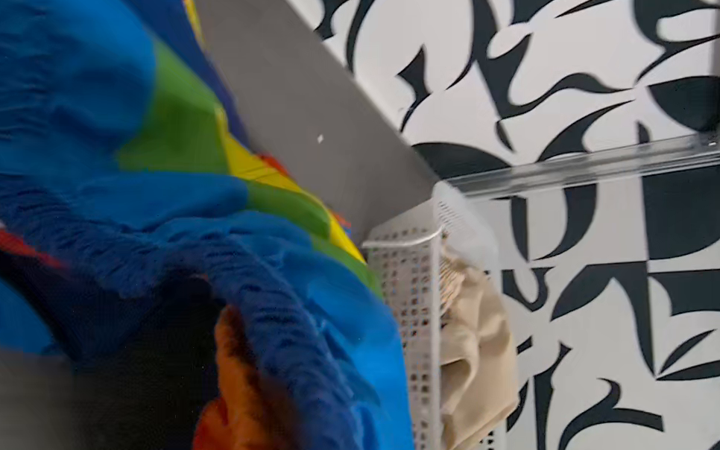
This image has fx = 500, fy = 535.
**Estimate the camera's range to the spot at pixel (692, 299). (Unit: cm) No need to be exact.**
72 cm

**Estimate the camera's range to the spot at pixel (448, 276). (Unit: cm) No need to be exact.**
60 cm

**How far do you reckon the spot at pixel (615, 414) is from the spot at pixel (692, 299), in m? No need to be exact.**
0.18 m

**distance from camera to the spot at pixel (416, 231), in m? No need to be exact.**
0.56 m

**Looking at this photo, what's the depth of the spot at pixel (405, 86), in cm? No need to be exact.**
69 cm

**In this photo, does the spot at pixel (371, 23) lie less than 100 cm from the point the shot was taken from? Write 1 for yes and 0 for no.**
1

